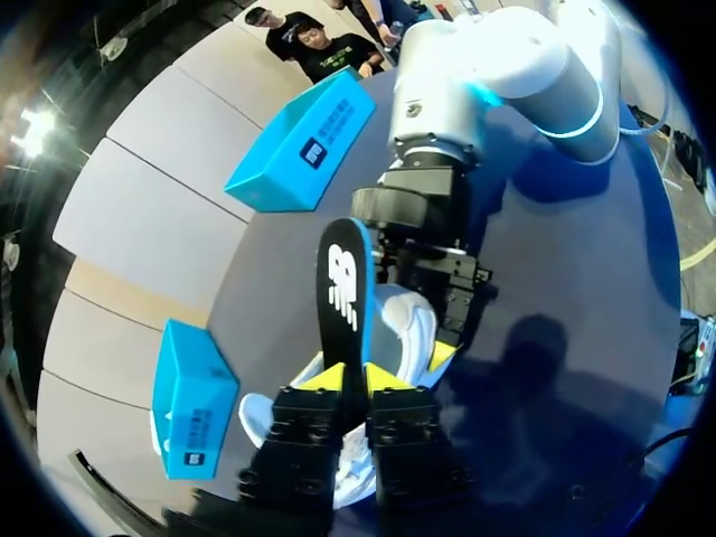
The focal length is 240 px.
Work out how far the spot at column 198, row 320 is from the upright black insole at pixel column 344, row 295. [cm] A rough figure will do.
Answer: approximately 191 cm
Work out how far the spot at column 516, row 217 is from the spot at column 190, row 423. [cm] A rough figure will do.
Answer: approximately 68 cm
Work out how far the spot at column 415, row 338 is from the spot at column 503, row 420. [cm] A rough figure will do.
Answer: approximately 14 cm
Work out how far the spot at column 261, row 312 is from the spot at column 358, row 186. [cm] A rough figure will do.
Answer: approximately 32 cm
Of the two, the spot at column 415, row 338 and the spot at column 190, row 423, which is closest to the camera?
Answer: the spot at column 415, row 338
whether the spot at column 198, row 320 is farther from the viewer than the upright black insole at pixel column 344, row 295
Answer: yes
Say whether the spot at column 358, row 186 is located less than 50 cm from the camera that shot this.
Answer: yes
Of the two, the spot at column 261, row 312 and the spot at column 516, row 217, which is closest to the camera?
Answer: the spot at column 516, row 217
